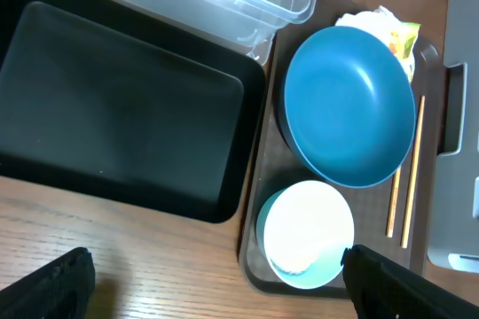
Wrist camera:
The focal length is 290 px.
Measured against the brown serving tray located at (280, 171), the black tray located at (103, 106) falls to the left in the image.
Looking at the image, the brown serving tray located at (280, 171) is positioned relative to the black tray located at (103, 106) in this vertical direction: down.
